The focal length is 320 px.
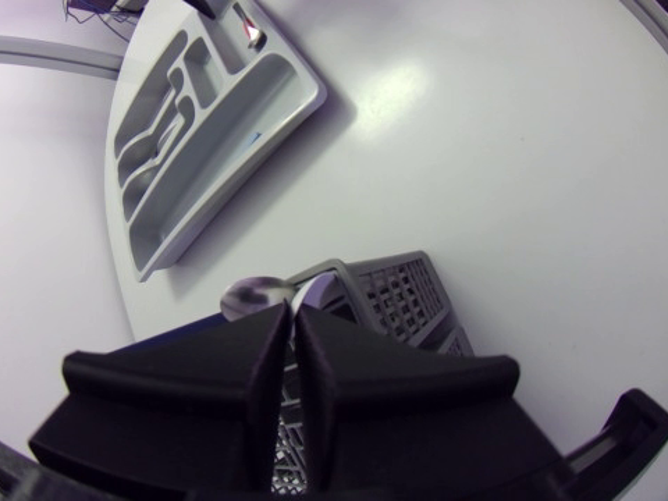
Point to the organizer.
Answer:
[206, 132]

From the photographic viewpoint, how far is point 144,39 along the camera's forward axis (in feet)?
1.641

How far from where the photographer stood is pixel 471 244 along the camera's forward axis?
0.679 feet

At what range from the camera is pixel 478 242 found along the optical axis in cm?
20.4

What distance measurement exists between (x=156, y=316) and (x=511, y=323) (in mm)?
518

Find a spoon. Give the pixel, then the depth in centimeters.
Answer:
(252,295), 12.0 centimeters

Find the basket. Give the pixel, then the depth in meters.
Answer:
[405, 290], 0.165 meters

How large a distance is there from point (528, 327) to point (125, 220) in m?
0.506

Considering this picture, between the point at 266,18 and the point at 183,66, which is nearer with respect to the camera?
the point at 266,18

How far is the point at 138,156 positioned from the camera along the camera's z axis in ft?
1.408

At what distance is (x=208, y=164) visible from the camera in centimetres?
35.3

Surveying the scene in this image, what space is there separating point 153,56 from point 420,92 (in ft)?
1.832

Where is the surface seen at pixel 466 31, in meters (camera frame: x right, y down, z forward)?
(0.110, -0.163, 0.184)

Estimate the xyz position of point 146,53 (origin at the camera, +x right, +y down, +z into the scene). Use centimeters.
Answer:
(-38.7, -41.9, 48.6)

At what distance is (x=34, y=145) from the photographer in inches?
20.60

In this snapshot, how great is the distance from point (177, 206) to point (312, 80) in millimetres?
278

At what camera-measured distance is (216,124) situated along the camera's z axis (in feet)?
0.999

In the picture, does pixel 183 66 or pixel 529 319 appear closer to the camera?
pixel 529 319

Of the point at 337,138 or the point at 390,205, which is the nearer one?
the point at 390,205

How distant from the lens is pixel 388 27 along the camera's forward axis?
219 mm
